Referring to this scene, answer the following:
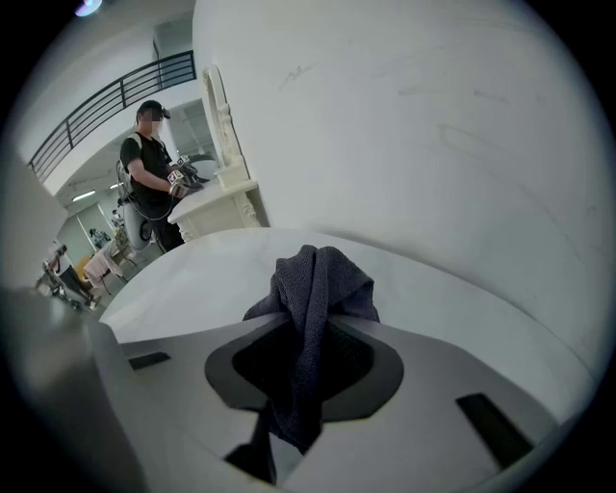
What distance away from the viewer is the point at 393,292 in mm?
129

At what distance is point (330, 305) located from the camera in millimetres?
103

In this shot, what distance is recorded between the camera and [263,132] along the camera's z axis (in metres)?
0.364

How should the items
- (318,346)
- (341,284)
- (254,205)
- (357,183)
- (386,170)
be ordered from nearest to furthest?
1. (318,346)
2. (341,284)
3. (386,170)
4. (357,183)
5. (254,205)

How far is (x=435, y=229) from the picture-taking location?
0.129 m

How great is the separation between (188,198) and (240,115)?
0.611 meters

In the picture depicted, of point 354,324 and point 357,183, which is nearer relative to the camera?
point 354,324

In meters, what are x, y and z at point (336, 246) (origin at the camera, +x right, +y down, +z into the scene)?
(0.040, 0.004, 0.199)

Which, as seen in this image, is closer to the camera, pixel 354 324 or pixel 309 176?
pixel 354 324

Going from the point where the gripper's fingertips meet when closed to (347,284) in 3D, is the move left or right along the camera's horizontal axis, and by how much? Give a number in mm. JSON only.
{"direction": "right", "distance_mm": 40}

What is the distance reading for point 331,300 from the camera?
0.343 feet

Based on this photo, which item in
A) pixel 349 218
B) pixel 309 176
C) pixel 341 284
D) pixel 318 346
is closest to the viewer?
pixel 318 346

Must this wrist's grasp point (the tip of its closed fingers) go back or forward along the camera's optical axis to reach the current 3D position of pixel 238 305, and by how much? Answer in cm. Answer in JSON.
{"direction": "forward", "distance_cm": 4.0}

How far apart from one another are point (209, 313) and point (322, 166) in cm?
27.7

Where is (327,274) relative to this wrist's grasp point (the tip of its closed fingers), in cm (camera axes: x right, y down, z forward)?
(2.3, -2.8, 0.6)

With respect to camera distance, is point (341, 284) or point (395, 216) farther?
point (395, 216)

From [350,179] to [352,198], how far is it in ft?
0.099

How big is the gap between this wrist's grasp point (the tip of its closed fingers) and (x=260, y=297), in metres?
0.065

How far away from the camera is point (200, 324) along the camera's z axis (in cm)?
13.1

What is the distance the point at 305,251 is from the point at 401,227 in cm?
13.3

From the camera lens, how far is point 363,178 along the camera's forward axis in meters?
0.183

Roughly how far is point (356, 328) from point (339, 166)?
217 mm

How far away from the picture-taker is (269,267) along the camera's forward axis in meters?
0.188

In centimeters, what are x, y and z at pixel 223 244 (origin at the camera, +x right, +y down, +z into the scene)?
(-16.0, 0.1, 25.6)

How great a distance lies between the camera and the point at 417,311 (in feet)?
0.353

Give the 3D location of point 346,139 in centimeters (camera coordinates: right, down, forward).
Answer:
(5.4, -14.4, 17.1)

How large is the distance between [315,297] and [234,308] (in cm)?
10.3
